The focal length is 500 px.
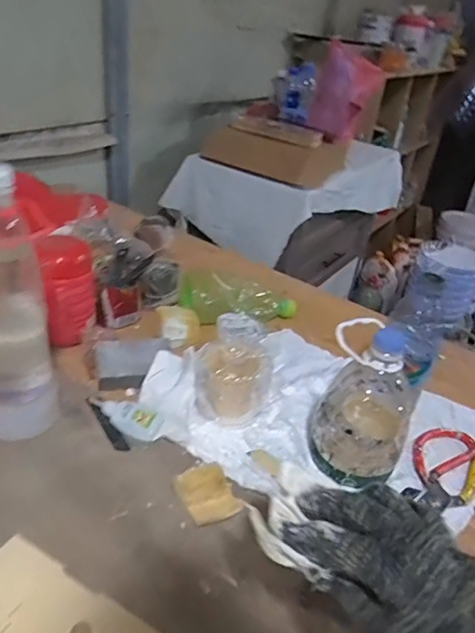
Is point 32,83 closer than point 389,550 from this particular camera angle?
No

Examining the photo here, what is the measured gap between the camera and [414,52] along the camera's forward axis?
221.4 cm

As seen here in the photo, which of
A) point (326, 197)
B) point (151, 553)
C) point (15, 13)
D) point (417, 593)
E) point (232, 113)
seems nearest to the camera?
point (417, 593)

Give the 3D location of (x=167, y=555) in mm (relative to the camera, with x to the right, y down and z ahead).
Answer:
(-65, 223, 471)

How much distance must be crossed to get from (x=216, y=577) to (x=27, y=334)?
0.29 meters

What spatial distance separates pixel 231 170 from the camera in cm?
134.3

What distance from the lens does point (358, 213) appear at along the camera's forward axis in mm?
1673

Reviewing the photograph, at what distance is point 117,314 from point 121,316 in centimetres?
1.0

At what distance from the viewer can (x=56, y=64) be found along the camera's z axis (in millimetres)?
1196

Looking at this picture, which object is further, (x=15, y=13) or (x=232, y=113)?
(x=232, y=113)

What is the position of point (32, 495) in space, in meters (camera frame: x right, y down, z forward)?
(-0.205, 0.179, 0.506)

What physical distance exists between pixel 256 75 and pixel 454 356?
141.9 cm

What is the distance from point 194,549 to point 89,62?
115.9 cm

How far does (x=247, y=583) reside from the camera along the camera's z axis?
17.66 inches

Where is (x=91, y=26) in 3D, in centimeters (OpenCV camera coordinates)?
(-34.1, -67.6, 117.7)

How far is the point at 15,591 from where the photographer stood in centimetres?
37.3

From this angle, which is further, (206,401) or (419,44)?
(419,44)

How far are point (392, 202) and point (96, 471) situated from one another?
1.61 meters

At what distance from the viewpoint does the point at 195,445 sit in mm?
573

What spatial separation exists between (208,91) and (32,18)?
0.70 m

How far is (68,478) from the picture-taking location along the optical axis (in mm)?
529

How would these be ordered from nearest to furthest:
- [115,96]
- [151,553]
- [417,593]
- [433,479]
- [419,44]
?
[417,593], [151,553], [433,479], [115,96], [419,44]

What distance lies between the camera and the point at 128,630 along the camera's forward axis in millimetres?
365
